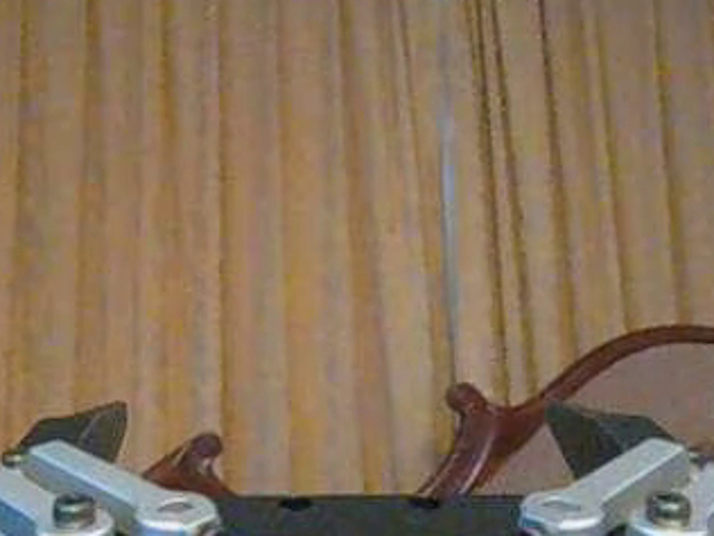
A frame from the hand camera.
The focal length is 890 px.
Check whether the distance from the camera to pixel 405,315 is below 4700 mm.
Yes
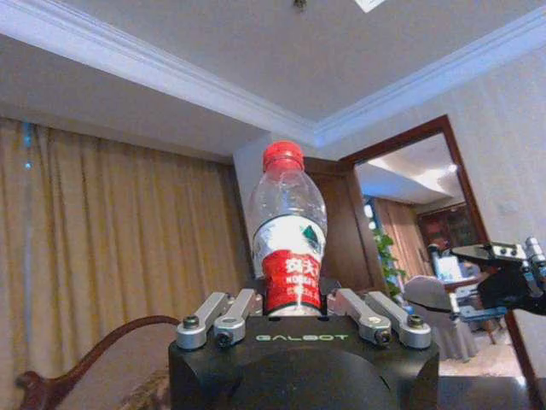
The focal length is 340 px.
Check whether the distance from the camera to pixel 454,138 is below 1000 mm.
No
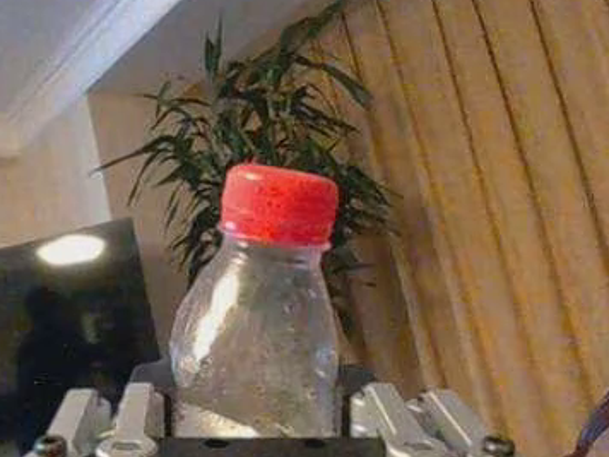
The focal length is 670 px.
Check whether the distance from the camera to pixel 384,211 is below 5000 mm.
Yes
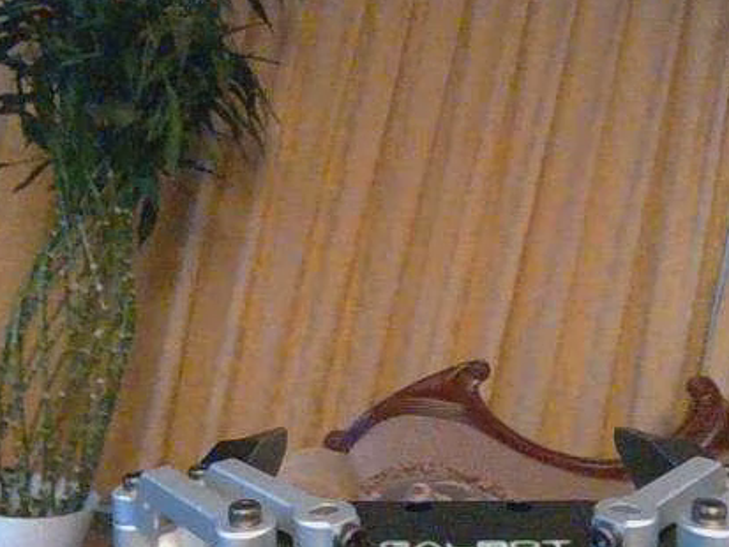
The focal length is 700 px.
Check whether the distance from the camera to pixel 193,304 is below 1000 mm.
No
